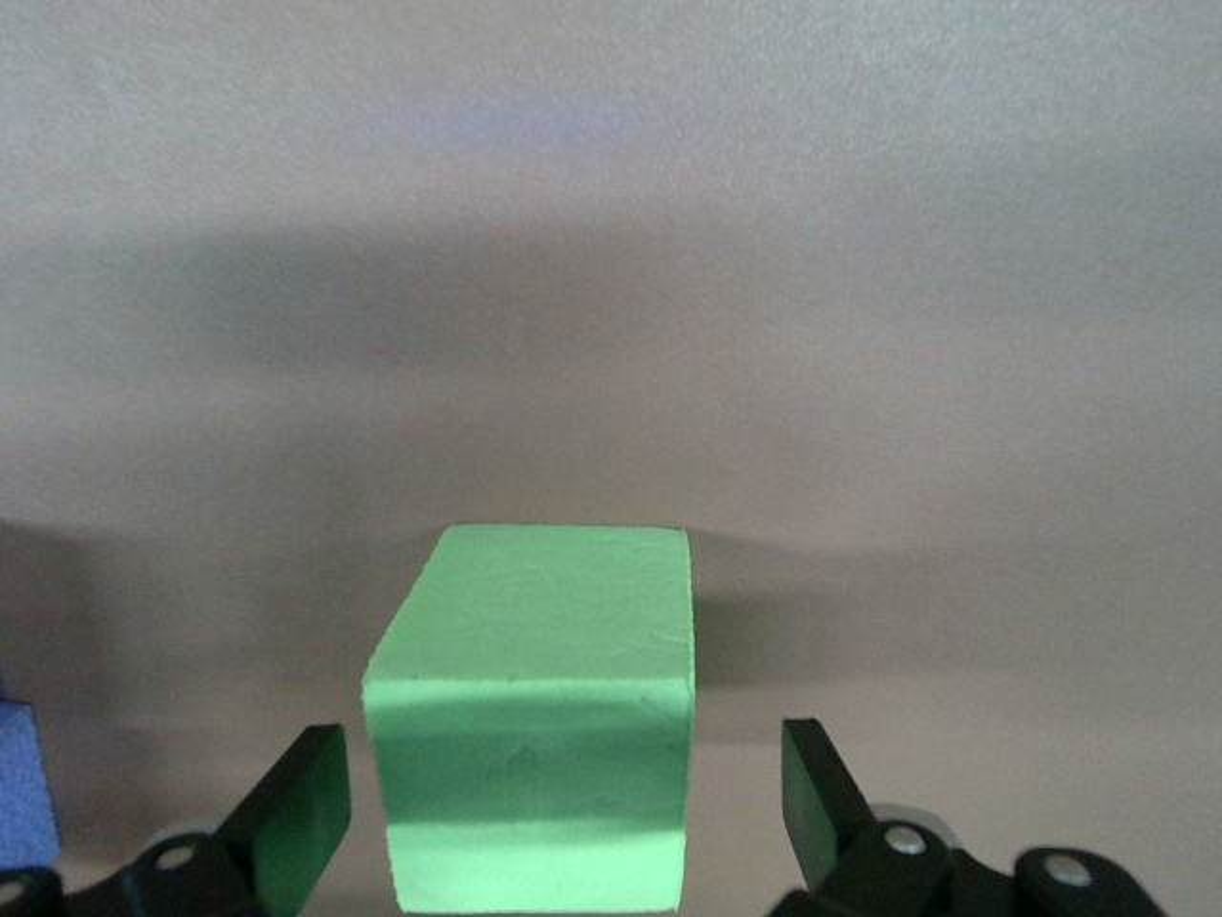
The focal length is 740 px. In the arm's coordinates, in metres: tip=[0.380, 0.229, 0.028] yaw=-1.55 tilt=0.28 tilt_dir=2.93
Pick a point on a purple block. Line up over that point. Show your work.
Purple block: pixel (41, 851)
Spot straight below the gripper: (566, 730)
Gap right in the image ≈ -0.166 m
Gap up in the image ≈ -0.074 m
Image right, in the arm's axes = (cos(yaw), sin(yaw)) = (cos(-1.55), sin(-1.55)) = (0.021, -1.000)
Image up, in the arm's axes = (-sin(yaw), cos(yaw)) = (1.000, 0.021)
Move = gap right × image right + gap up × image up = -0.166 × (0.021, -1.000) + (-0.074) × (1.000, 0.021) = (-0.077, 0.164) m
New position = tip + move = (0.380, 0.229) + (-0.077, 0.164) = (0.303, 0.393) m
Length of the move = √((-0.077)² + 0.164²) = 0.181 m
Lined up before the move (within 0.02 m)? 0.181 ≥ 0.02, so no
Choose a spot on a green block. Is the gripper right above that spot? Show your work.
Green block: pixel (531, 686)
Spot straight below the gripper: (566, 730)
Gap right in the image ≈ -0.001 m
Gap up in the image ≈ 0.036 m
Image right, in the arm's axes = (cos(yaw), sin(yaw)) = (cos(-1.55), sin(-1.55)) = (0.021, -1.000)
Image up, in the arm's axes = (-sin(yaw), cos(yaw)) = (1.000, 0.021)
Move = gap right × image right + gap up × image up = -0.001 × (0.021, -1.000) + 0.036 × (1.000, 0.021) = (0.036, 0.002) m
New position = tip + move = (0.380, 0.229) + (0.036, 0.002) = (0.416, 0.231) m
Length of the move = √(0.036² + 0.002²) = 0.036 m
Lined up (within 0.02 m)? 0.036 ≥ 0.02, so no
